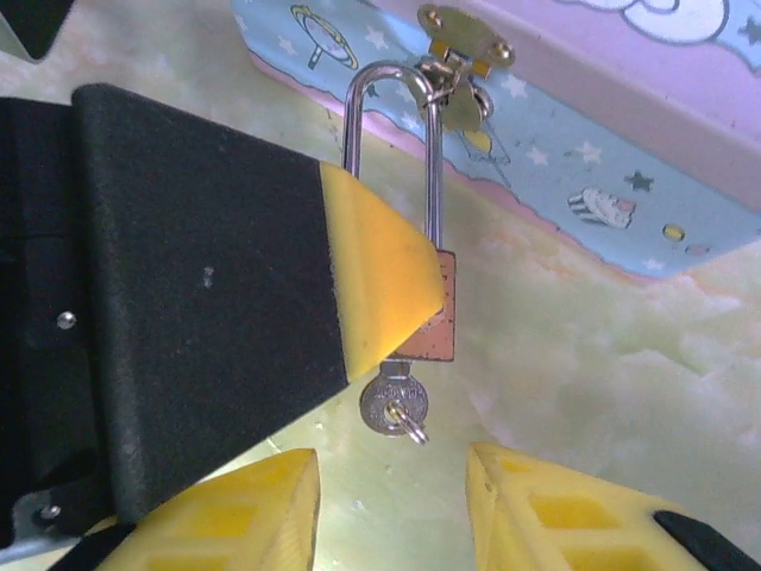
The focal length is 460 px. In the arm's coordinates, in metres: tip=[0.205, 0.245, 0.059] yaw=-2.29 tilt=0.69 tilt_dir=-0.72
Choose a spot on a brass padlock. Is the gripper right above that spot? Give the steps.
Brass padlock: at (439, 315)
Where the gripper would land: (393, 447)
Gap right in the picture ≈ 0.011 m
Gap up in the picture ≈ 0.031 m
Picture right, in the arm's axes = (cos(yaw), sin(yaw)) = (cos(-2.29), sin(-2.29)) = (-0.659, -0.752)
Picture up, in the arm's axes = (-sin(yaw), cos(yaw)) = (0.752, -0.659)
Move = gap right × picture right + gap up × picture up = 0.011 × (-0.659, -0.752) + 0.031 × (0.752, -0.659) = (0.016, -0.029) m
Goal = tip + move = (0.205, 0.245) + (0.016, -0.029) = (0.221, 0.216) m
Distance to move = √(0.016² + (-0.029)²) = 0.033 m
Lined up (within 0.02 m)? 0.033 ≥ 0.02, so no
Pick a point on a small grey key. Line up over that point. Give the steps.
Small grey key: at (392, 405)
Where the gripper would land: (393, 447)
Gap right in the picture ≈ 0.000 m
Gap up in the picture ≈ 0.012 m
Picture right, in the arm's axes = (cos(yaw), sin(yaw)) = (cos(-2.29), sin(-2.29)) = (-0.659, -0.752)
Picture up, in the arm's axes = (-sin(yaw), cos(yaw)) = (0.752, -0.659)
Move = gap right × picture right + gap up × picture up = 0.000 × (-0.659, -0.752) + 0.012 × (0.752, -0.659) = (0.009, -0.008) m
Goal = tip + move = (0.205, 0.245) + (0.009, -0.008) = (0.214, 0.237) m
Distance to move = √(0.009² + (-0.008)²) = 0.012 m
Lined up before the move (within 0.02 m)? 0.012 < 0.02, so yes
